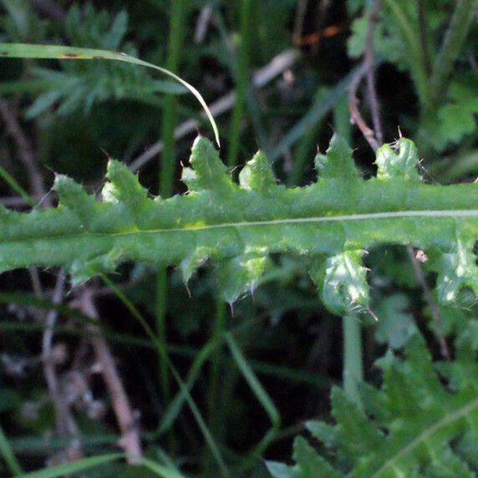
Q: distance between the brown stick at (113, 383) and the plant stem at (352, 357)? 14.2 centimeters
Tell me how far into the scene the green grass blade at (175, 374) sits, measured from the camera. 48.6 centimeters
the curved grass blade at (74, 466), width 0.5 centimeters
gripper aperture needed for the plant stem at (352, 357)? 0.9 centimeters
I'd like to know the width of the brown stick at (113, 383). 0.9 centimeters
